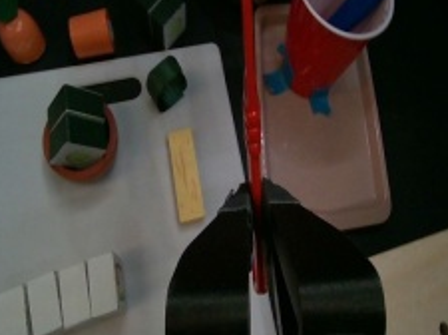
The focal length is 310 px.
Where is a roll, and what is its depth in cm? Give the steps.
Pixel: (56, 304)
Endpoints: (28, 308), (57, 304)
Span in pixels = √((57 − 28)² + (308 − 304)²) = 29 px
Physical span ≈ 2.2 cm
Distance from the camera = focal length × physical span ÷ span in pixels = 310 × 2.2 ÷ 29 = 23.5 cm
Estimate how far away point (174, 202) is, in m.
0.324
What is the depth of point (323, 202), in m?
0.345
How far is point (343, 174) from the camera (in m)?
0.358
